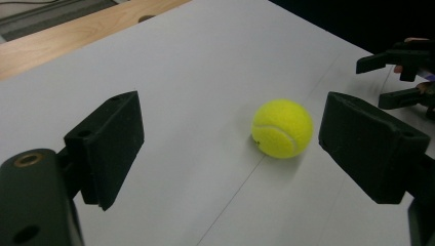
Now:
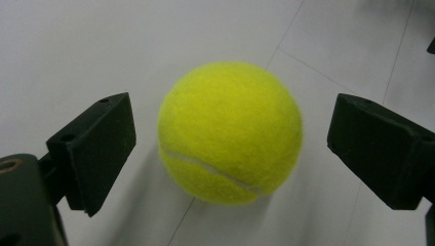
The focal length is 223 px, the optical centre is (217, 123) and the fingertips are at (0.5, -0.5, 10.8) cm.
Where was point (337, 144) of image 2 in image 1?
[327, 141]
